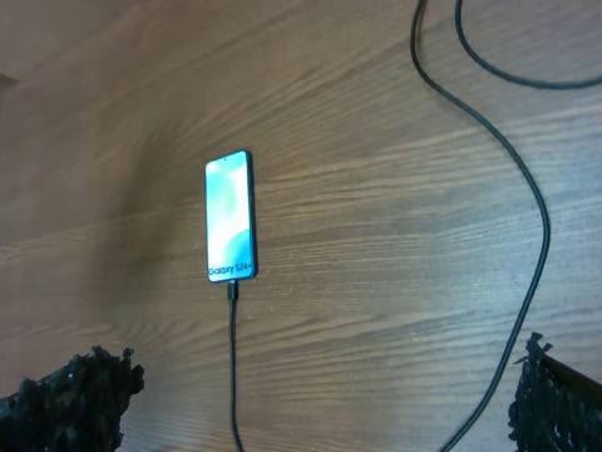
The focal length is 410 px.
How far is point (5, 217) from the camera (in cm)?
85.3
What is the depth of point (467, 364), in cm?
34.6
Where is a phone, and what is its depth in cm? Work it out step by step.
Pixel: (227, 171)
Endpoints: (228, 155), (232, 279)
Span in pixels = √((232 - 228)² + (279 - 155)²) = 124 px
True span ≈ 15.6 cm
Distance from the camera = focal length · true span / span in pixels = 410 · 15.6 / 124 = 51.6 cm
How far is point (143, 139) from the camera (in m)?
0.628
